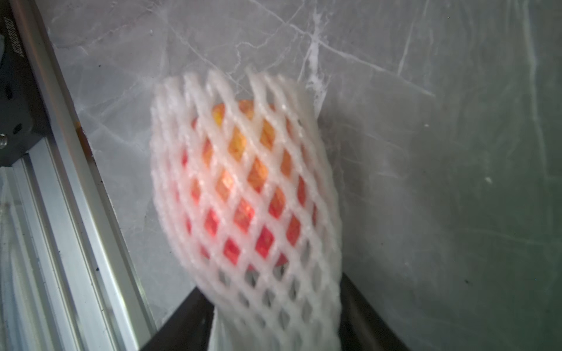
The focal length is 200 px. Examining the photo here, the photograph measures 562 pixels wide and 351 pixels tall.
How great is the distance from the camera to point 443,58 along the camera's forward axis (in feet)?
0.337

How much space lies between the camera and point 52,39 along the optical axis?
0.172 meters

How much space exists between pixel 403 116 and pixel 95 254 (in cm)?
21.9

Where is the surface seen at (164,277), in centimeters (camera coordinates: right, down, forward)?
(-7.1, 6.3, 12.7)

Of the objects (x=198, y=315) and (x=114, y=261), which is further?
(x=114, y=261)

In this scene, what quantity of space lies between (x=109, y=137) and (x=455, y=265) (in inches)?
8.92

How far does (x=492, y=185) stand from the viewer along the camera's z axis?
0.307 ft

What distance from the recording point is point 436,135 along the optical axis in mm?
100

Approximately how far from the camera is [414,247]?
98 mm

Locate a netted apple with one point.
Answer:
(243, 188)

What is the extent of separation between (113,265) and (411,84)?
0.219 metres

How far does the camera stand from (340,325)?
66 millimetres

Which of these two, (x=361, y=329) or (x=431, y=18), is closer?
(x=361, y=329)

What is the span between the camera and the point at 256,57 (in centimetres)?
12.7

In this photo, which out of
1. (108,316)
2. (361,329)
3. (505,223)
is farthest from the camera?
(108,316)

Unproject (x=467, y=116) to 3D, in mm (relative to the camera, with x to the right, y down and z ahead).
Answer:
(96, -26, 98)

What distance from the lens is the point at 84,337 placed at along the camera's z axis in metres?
0.139
